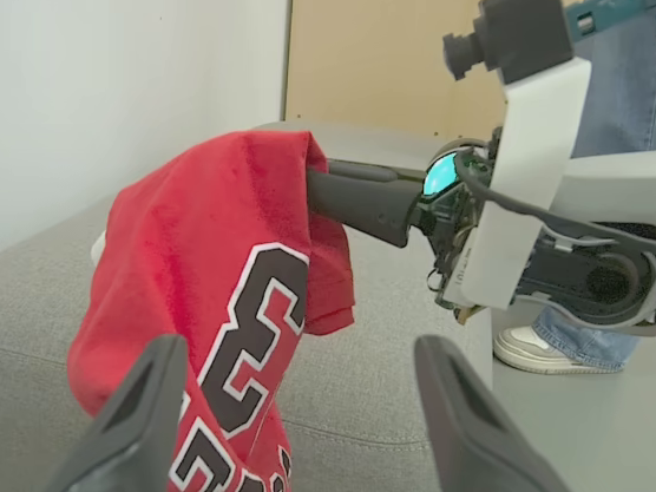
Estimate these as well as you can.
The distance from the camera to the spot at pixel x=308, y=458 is 0.432 m.
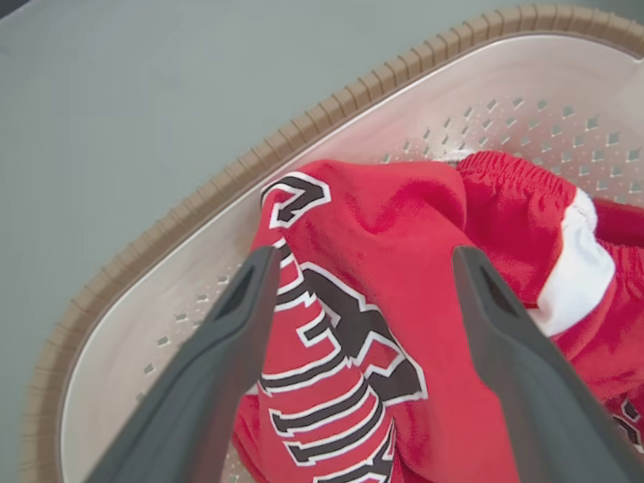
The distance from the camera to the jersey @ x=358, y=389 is 0.176 m.
